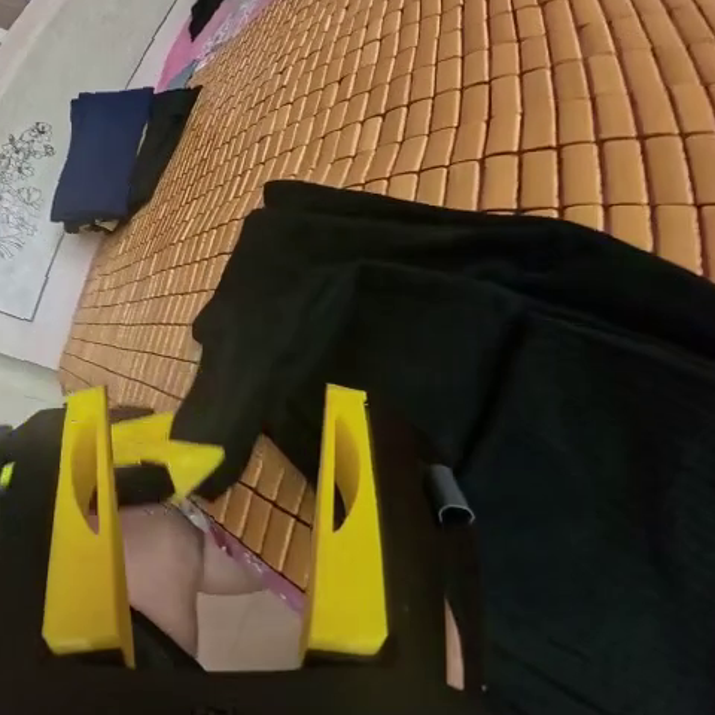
depth at the point at [456, 124] = 27.7 cm
the point at [525, 222] camera distance = 20.9 cm
the flowered headboard camera range = 79.9 cm
